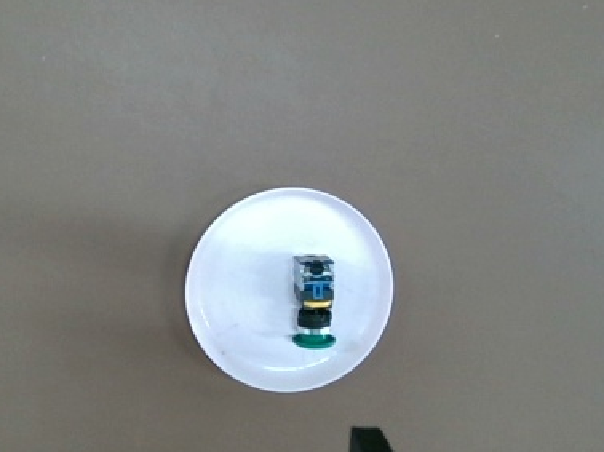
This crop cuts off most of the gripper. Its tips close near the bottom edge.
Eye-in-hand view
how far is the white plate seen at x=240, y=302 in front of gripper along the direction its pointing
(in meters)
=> 0.385 m
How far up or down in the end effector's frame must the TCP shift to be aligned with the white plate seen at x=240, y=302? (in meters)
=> 0.062 m down
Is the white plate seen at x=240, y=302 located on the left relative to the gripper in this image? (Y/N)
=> N
